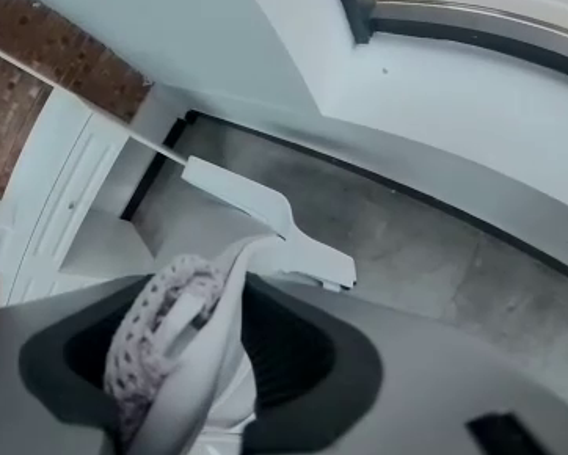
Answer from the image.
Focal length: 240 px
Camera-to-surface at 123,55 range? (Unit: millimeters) 774 millimetres
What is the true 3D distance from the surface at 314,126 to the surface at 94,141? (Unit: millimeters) 661 millimetres
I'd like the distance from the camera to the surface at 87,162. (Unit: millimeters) 523 millimetres
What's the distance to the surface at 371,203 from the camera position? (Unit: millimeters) 866 millimetres
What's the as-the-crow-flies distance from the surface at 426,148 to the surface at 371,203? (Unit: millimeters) 391 millimetres
